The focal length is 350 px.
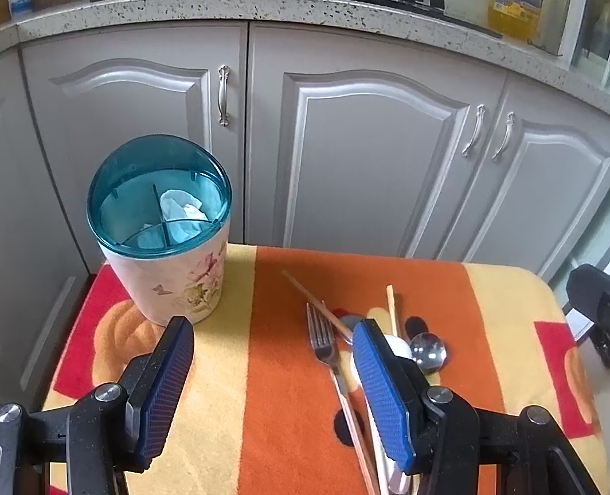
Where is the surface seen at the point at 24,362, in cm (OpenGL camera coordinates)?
(-60.6, -25.9, -56.1)

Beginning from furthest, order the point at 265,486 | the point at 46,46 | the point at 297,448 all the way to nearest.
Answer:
1. the point at 46,46
2. the point at 297,448
3. the point at 265,486

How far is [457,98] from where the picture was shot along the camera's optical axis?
530 millimetres

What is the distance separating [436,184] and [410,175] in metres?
0.062

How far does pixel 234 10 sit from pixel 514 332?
561 mm

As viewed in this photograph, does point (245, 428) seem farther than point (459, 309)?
No

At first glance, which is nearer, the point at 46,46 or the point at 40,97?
the point at 46,46

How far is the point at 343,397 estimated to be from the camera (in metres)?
0.283

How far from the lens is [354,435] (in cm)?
25.8

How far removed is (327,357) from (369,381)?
0.728 feet

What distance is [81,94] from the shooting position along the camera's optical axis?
0.507 m

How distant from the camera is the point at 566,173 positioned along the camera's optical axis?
621mm

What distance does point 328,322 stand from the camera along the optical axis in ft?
1.120

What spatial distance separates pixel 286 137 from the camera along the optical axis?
593 millimetres

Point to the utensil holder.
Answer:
(168, 245)

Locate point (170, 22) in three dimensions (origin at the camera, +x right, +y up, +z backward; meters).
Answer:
(-0.199, 0.349, -0.434)

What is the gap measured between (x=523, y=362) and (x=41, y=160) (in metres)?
0.909

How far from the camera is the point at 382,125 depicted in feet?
1.885
